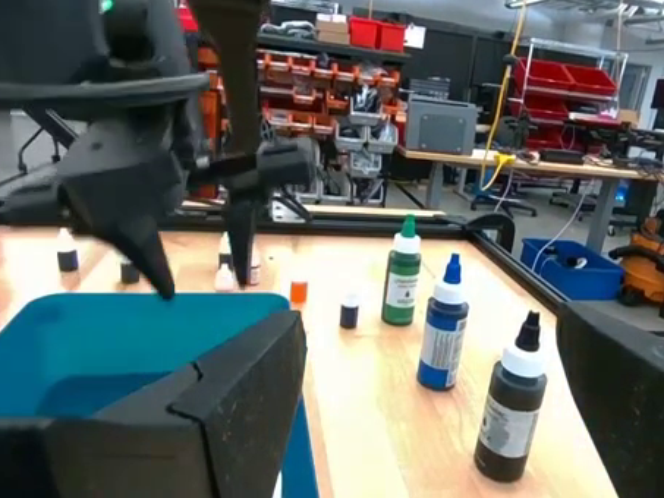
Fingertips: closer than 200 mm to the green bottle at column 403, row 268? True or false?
false
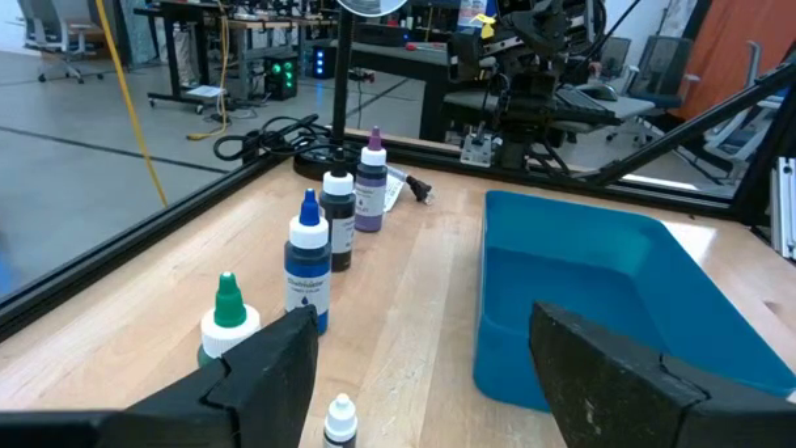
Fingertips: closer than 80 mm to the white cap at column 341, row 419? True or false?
false
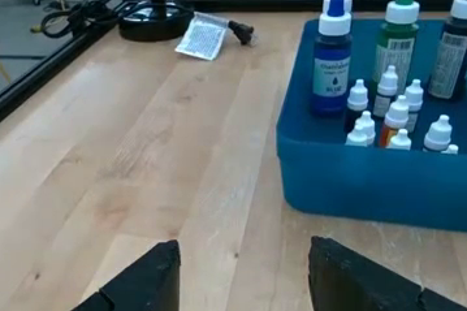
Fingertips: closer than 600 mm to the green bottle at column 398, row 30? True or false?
true
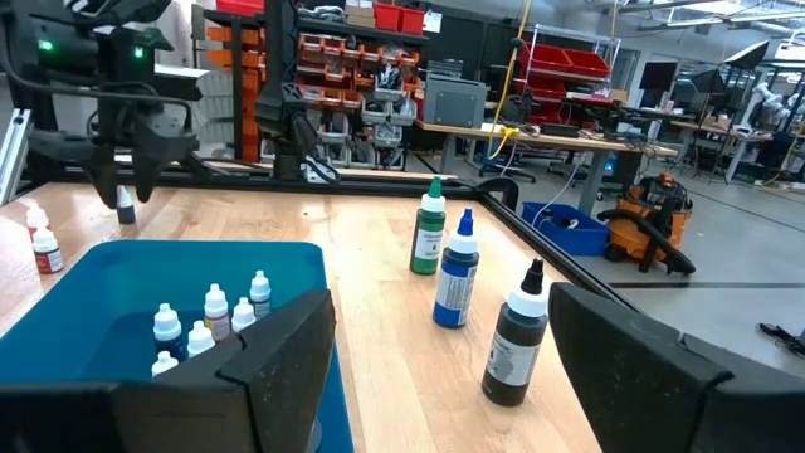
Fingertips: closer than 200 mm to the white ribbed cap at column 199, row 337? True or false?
false
